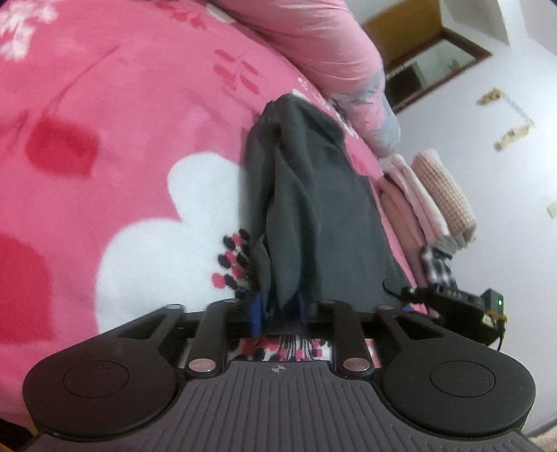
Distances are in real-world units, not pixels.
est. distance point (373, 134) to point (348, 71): 15.8 inches
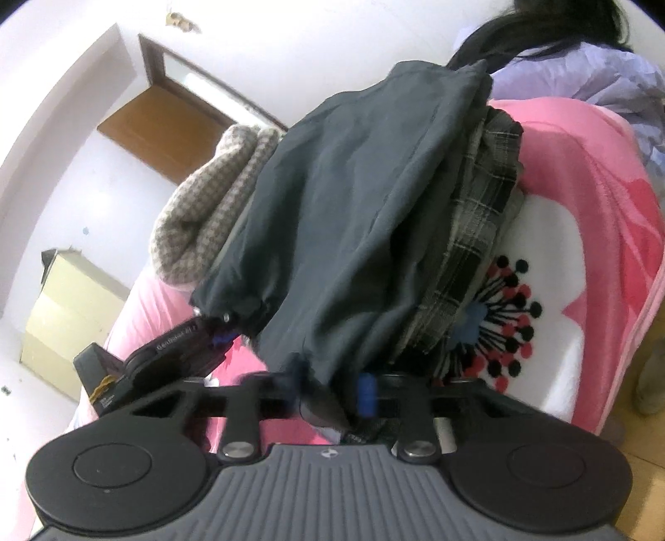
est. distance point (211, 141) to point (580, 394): 112.9 inches
